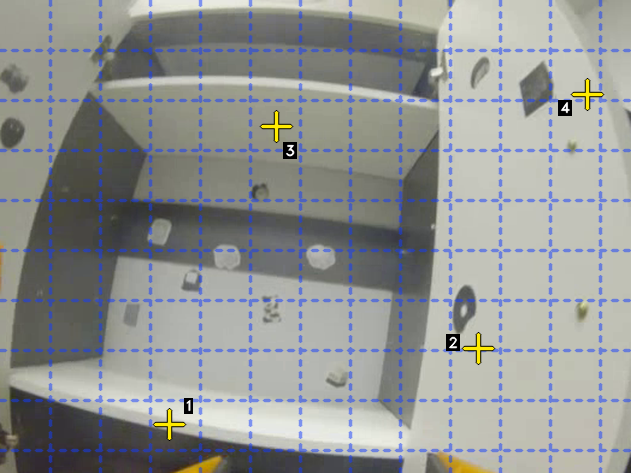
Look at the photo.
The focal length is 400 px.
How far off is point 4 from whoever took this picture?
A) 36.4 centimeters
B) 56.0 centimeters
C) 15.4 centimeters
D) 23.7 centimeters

C

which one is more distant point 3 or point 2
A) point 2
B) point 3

B

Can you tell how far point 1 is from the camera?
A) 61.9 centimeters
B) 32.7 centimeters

B

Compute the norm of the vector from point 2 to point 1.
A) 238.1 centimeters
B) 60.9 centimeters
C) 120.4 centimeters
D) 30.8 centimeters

D

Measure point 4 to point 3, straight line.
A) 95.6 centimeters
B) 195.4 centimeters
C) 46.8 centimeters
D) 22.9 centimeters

C

